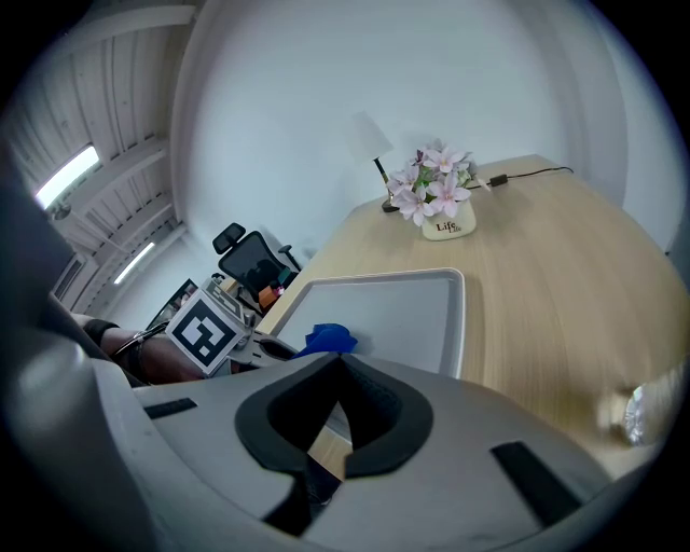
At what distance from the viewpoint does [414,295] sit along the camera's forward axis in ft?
0.830

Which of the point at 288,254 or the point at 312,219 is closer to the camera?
the point at 312,219

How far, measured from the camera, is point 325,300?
0.383 m

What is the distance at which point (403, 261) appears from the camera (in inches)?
14.06

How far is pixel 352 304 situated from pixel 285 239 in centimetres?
141.4

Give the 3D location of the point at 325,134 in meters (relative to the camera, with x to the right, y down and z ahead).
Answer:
(-0.090, -0.774, 0.740)

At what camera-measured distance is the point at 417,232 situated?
0.413 meters

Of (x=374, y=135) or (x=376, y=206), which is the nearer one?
(x=374, y=135)

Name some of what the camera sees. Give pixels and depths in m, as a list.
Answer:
- tray (399, 307): 0.253 m

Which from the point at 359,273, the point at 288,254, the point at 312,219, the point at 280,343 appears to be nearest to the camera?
the point at 280,343

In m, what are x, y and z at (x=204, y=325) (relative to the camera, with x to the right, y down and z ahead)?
(-0.135, 0.051, 0.129)

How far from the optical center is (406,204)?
0.275m

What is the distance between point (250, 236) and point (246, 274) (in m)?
0.377

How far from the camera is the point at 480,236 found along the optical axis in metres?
0.273

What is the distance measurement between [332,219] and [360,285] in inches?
34.95

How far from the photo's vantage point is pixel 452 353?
0.155 meters

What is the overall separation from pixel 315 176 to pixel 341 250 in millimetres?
675

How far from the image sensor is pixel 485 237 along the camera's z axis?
0.859ft
